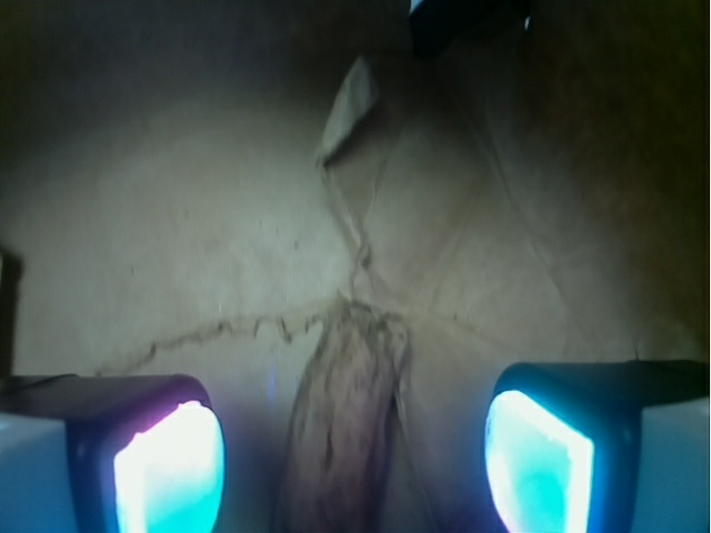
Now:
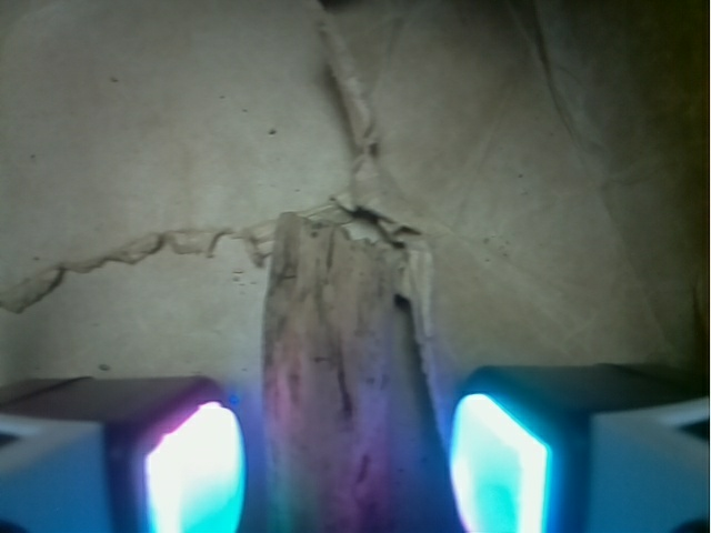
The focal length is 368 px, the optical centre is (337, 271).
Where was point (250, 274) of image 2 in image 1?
[281, 348]
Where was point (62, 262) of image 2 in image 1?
[154, 340]
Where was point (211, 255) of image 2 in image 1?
[255, 335]
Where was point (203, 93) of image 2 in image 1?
[248, 220]
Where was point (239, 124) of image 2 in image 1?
[272, 241]
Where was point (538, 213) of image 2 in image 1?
[497, 294]
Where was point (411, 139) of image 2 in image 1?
[395, 245]
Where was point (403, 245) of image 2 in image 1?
[389, 326]
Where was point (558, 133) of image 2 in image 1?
[513, 230]
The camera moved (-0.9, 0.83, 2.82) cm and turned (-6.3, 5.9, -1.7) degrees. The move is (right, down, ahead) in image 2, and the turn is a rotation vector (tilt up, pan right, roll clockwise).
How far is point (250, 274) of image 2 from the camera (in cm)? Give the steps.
Match in image 1: (281, 348)
Lens distortion: small
Without the rotation = (281, 348) rotated by (6.3, -5.9, 1.7) degrees = (241, 305)
Shift in y = 305 - 274 = 31 px
Pixels from centre = 305 - 271 = 34 px
Depth = (focal length × move down - pixels from centre × move ahead) / shift = (368 × 0.83 - 34 × 2.82) / 31 = (305.44 - 95.88) / 31 = 209.56 / 31 = 6.8 cm
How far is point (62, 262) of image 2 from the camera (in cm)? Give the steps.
Match in image 1: (154, 340)
Lens distortion: too large to triangulate
Depth ≈ 6.3 cm
